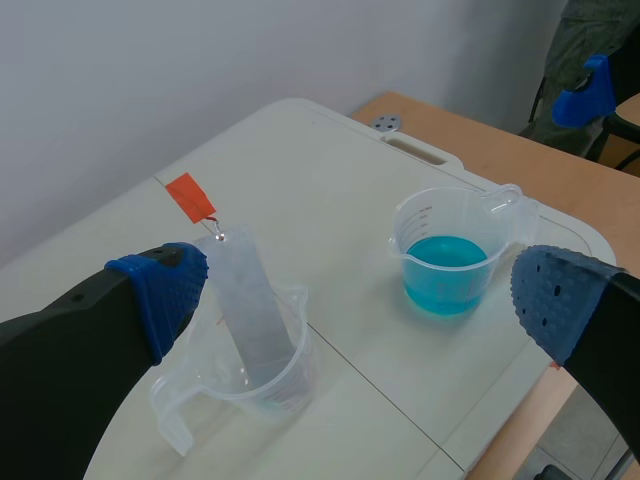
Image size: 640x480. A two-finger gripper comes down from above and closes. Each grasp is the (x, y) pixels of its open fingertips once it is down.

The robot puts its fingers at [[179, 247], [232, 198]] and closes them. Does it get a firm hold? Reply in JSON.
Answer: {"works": true}

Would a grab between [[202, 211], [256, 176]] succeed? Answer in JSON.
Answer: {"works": false, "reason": "finger_hits_object"}

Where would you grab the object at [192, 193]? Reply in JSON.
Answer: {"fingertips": [[176, 232], [225, 204]]}

